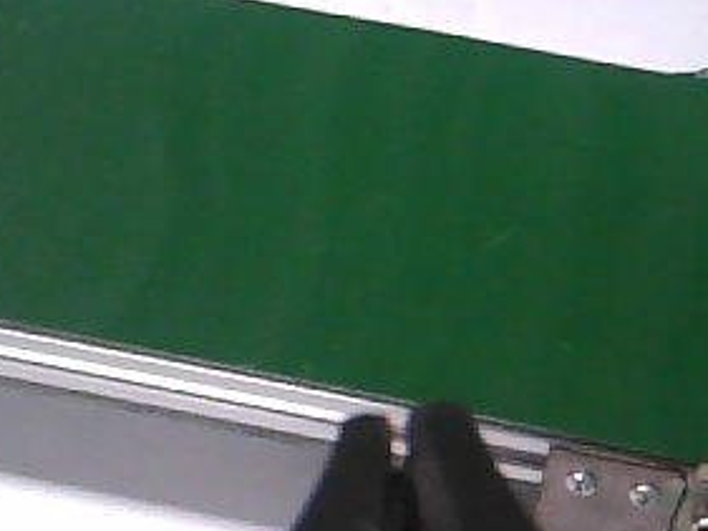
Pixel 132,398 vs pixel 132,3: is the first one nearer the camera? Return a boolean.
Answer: True
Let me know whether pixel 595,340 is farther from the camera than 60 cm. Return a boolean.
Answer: False
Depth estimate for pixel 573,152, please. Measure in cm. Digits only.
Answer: 36.8
